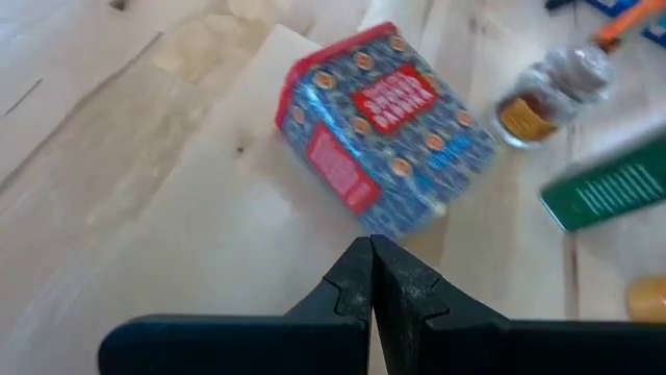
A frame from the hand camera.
1. Is a gripper opening of 50 mm wide enough to fit around the blue patterned smoked paprika tin @ (373, 119)? (Y/N)
N
2. On the screen, to get to the red lid, which vertical direction does the blue patterned smoked paprika tin @ (373, 119) need to take?
up
